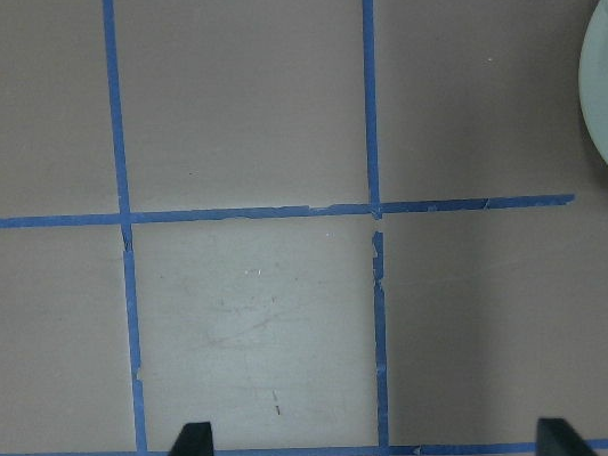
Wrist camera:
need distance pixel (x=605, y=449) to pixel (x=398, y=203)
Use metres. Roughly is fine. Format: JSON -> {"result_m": 0.31}
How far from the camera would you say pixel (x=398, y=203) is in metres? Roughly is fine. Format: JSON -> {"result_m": 0.49}
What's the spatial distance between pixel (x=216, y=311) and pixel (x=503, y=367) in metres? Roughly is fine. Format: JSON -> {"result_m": 0.28}
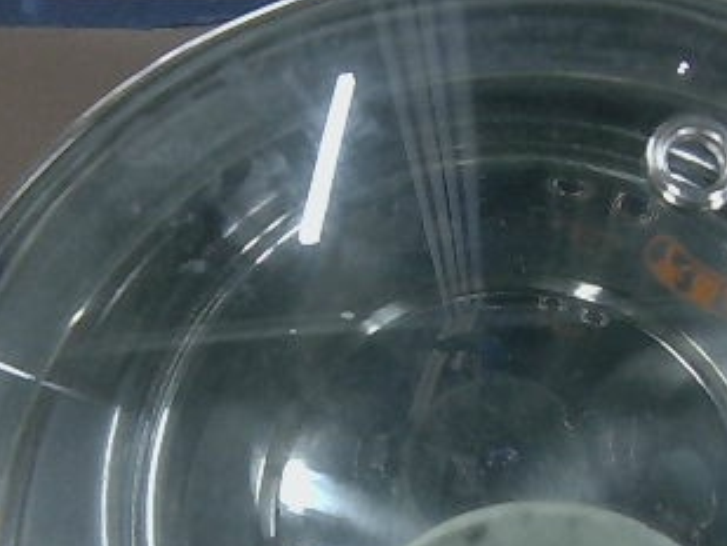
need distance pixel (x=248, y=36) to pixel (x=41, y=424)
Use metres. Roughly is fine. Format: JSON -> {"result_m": 0.08}
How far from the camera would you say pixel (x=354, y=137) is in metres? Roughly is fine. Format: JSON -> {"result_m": 0.20}
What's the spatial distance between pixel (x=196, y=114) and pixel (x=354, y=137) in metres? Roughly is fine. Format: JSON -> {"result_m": 0.03}
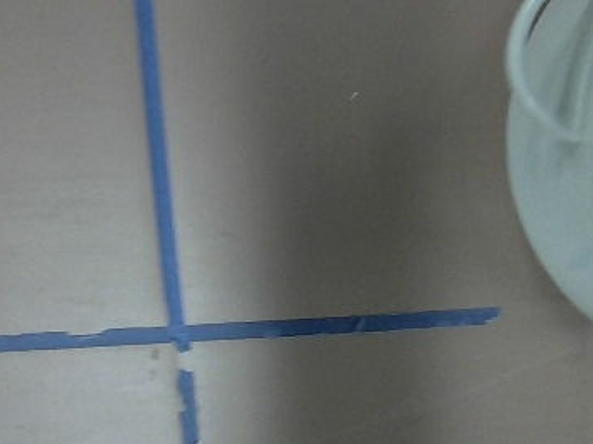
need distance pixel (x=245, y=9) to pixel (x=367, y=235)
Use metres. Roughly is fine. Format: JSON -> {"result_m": 0.14}
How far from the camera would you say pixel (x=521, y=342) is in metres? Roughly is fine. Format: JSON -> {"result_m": 0.44}
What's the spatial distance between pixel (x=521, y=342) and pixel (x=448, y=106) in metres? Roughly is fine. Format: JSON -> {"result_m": 0.14}
